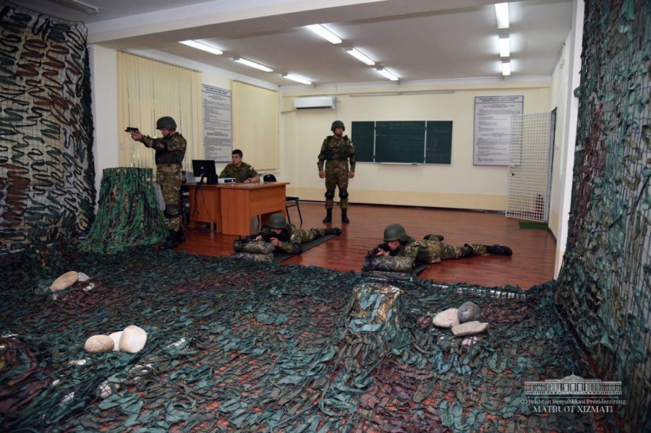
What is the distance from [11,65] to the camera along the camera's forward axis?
5031mm

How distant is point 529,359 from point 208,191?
5305 millimetres

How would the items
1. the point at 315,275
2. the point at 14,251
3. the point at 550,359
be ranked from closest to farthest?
1. the point at 550,359
2. the point at 315,275
3. the point at 14,251

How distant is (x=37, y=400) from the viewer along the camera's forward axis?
2.04m

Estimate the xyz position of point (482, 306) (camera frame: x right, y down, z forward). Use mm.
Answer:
(1229, 706, 3443)

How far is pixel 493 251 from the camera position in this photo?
5445 millimetres

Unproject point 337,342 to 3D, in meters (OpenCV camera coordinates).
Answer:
(0.07, 0.74, 2.60)

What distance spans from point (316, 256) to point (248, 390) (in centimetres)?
303

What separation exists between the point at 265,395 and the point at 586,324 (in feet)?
6.21

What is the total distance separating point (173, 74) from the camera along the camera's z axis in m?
7.69

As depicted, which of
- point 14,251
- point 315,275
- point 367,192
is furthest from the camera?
point 367,192

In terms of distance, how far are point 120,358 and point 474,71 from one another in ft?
28.6

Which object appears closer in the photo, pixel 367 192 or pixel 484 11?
pixel 484 11

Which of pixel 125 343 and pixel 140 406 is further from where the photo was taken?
pixel 125 343

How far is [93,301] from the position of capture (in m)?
3.49

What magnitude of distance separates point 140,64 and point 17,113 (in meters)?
2.29

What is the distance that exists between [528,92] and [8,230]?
9.47m

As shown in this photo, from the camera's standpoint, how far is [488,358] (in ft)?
8.36

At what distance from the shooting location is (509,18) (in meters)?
5.70

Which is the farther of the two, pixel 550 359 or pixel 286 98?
pixel 286 98

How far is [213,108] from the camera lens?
8711mm

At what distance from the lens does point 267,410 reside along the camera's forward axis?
2.06 metres

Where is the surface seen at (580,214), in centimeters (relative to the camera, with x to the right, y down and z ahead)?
(173, -1, 299)
